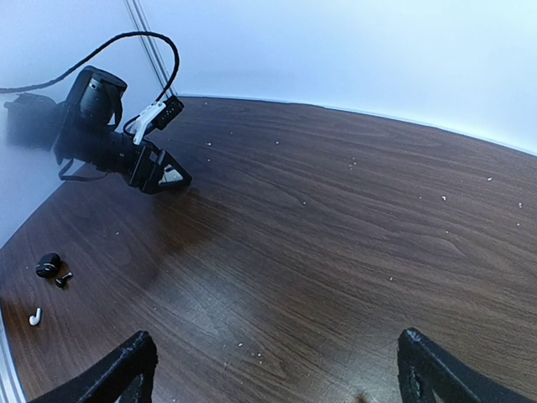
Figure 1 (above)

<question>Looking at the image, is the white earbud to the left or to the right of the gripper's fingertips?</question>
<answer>left</answer>
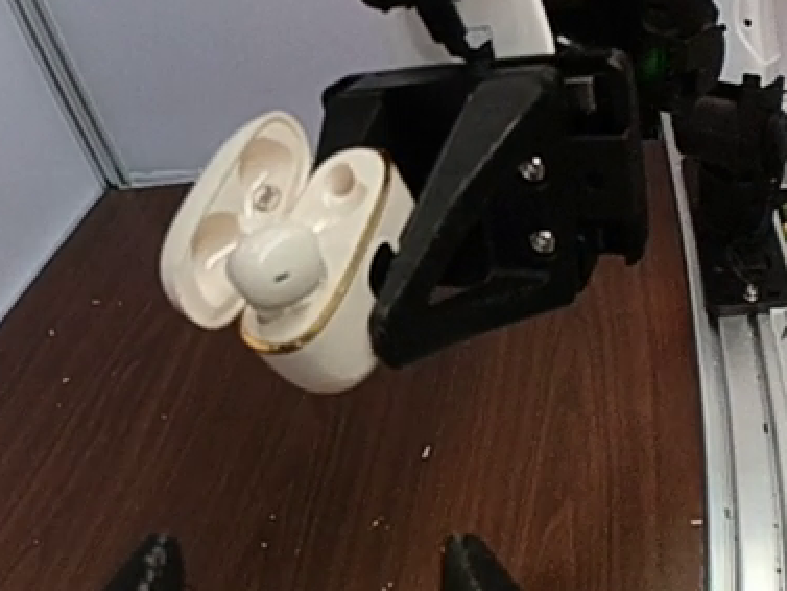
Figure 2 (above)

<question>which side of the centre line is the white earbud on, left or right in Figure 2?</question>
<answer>left</answer>
